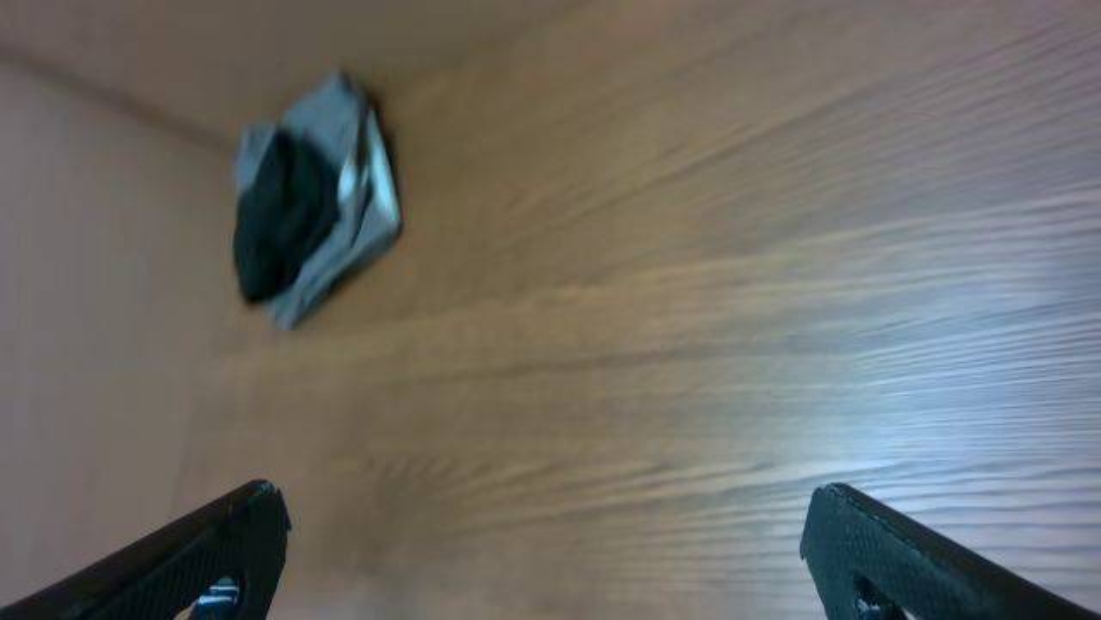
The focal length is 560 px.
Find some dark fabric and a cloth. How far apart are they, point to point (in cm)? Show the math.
Dark fabric: at (288, 214), depth: about 73.1 cm
Cloth: at (334, 119), depth: about 77.9 cm
Gap across the image: about 14.7 cm
Depth gap = 77.9 - 73.1 = 4.8 cm
Straight-line distance = sqrt(gap across the image^2 + depth gap^2) = sqrt(14.7^2 + 4.8^2) = 15.5 cm
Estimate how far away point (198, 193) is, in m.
0.968
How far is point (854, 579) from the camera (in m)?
0.082
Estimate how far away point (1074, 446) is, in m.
0.300
